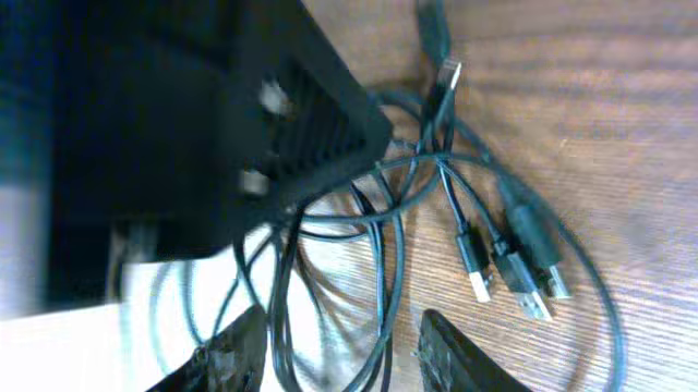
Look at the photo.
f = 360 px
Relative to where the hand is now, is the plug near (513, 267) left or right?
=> right
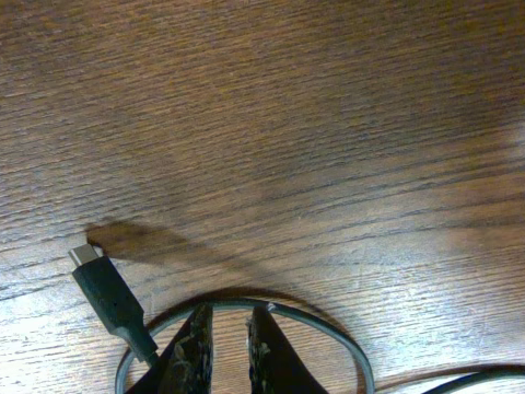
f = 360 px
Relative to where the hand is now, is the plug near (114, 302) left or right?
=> left
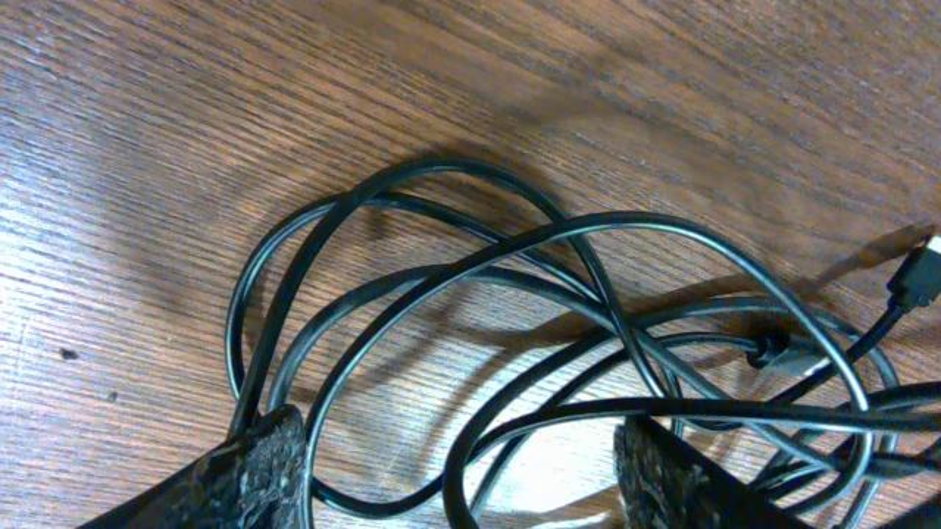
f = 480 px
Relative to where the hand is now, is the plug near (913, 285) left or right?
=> right
